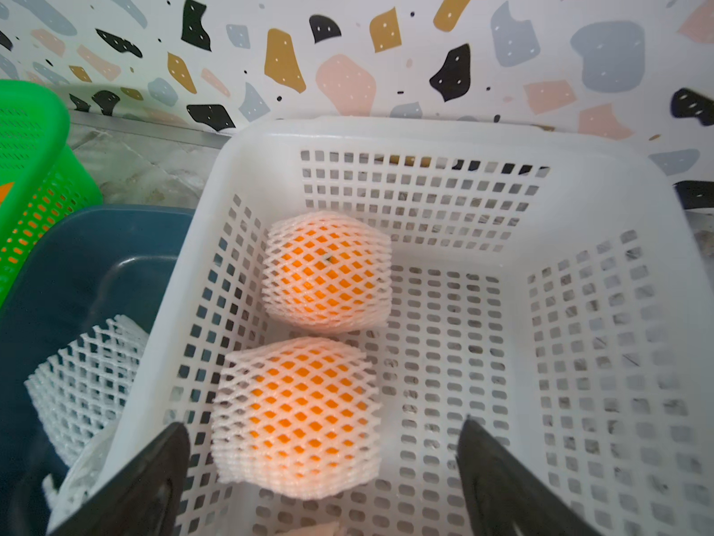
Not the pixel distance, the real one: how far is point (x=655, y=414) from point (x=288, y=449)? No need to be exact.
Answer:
About 18 cm.
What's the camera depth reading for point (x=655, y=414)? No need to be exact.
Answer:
About 16 cm.
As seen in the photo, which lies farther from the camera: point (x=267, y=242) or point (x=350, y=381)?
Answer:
Point (x=267, y=242).
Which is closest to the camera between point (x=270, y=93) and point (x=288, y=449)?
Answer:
Point (x=288, y=449).
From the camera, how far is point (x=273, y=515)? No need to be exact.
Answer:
About 20 cm.
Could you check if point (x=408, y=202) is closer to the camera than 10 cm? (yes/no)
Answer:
No.
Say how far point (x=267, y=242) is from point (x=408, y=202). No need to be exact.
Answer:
About 11 cm.
